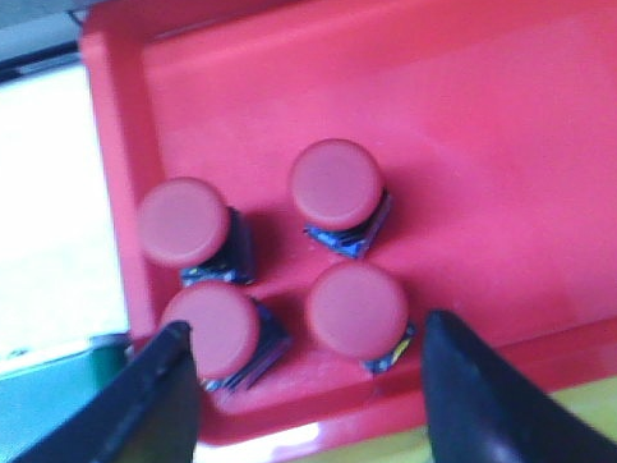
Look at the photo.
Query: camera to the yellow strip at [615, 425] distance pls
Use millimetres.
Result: It's about 289 mm away.
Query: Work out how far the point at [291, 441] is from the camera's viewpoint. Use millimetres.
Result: Close to 273 mm.
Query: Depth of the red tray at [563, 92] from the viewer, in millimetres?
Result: Roughly 326 mm.
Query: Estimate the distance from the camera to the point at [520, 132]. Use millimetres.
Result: That's 323 mm.
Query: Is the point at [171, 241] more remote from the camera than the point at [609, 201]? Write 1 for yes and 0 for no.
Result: 0
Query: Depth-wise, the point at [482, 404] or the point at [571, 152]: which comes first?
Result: It looks like the point at [482, 404] is nearer.
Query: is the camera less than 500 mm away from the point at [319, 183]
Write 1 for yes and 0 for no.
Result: 1
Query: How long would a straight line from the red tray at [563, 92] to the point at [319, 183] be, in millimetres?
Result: That's roughly 159 mm.
